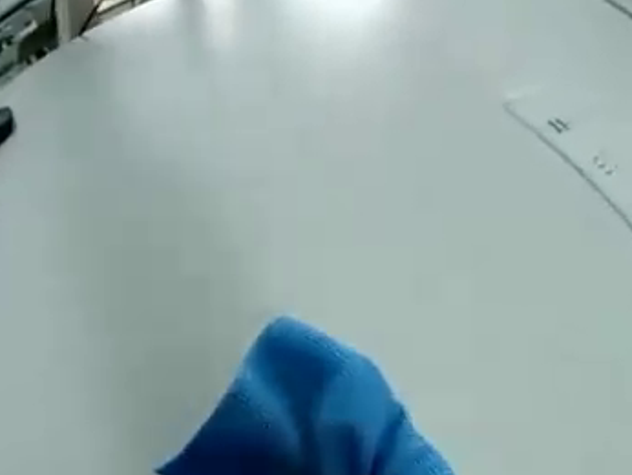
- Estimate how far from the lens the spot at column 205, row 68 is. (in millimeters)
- Approx. 288 mm.
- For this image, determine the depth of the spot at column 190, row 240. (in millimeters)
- Approx. 185 mm.
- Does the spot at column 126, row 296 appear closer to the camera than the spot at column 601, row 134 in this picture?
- Yes.
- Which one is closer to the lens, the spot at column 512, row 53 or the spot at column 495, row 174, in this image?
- The spot at column 495, row 174.
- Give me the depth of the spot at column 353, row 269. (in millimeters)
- Approx. 170 mm.
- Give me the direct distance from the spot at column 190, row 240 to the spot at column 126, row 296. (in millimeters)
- Approx. 42 mm.
